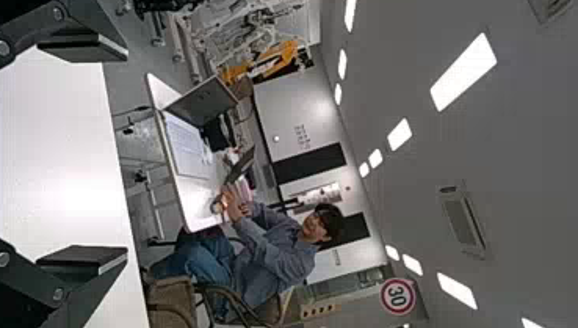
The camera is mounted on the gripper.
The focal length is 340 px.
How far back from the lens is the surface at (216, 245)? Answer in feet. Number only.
6.4
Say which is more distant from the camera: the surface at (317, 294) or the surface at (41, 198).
surface at (317, 294)
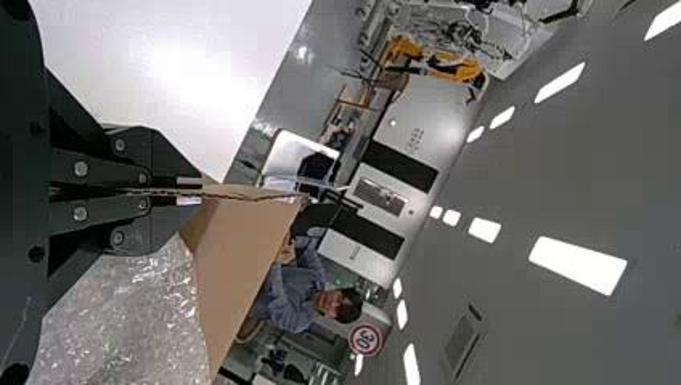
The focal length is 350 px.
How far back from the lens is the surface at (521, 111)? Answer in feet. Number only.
20.8
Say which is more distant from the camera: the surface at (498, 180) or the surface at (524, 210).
surface at (498, 180)
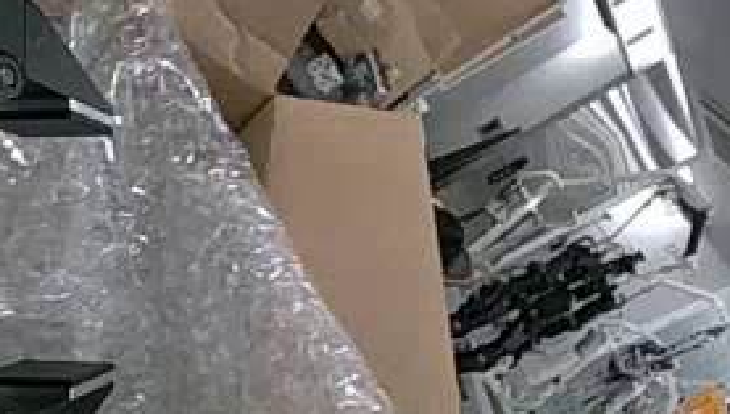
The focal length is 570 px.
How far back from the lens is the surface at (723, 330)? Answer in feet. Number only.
12.1
